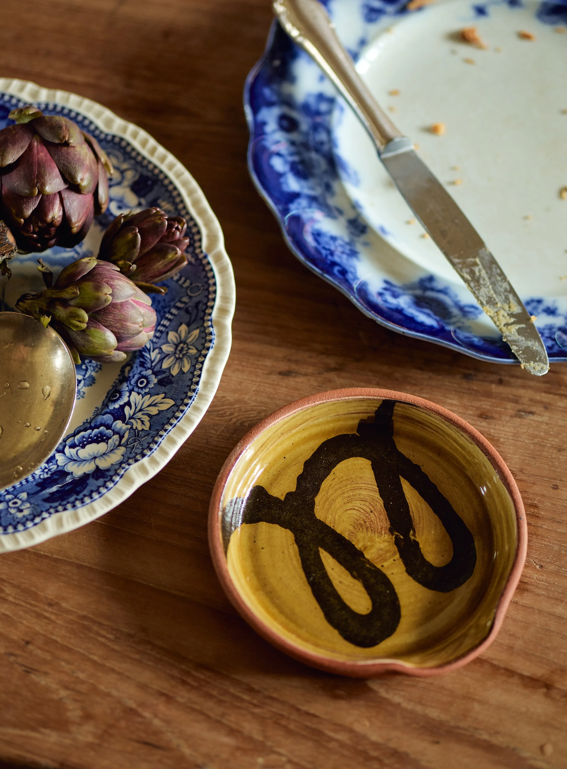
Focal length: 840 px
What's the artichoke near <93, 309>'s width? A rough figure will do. 5 cm
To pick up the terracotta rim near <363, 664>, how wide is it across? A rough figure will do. 14 cm
